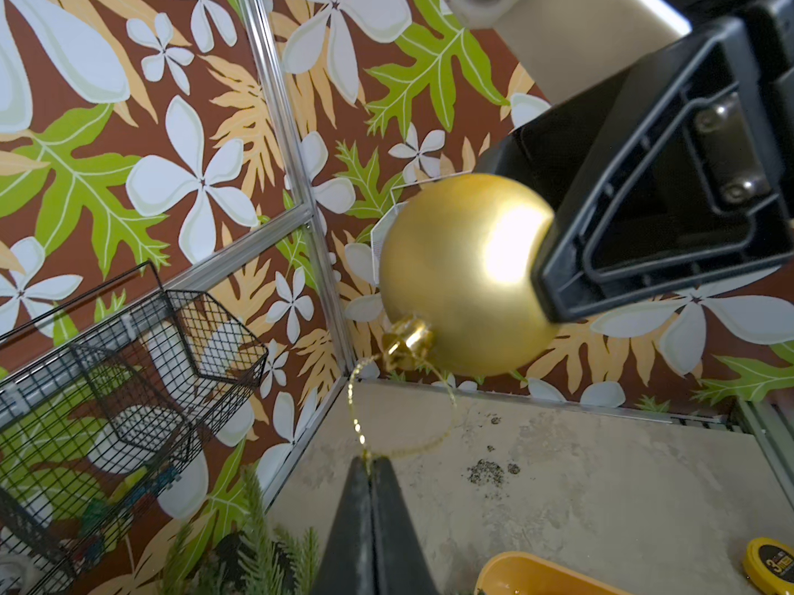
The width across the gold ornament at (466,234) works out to 40 mm.
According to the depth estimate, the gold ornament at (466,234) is 96 mm from the camera.
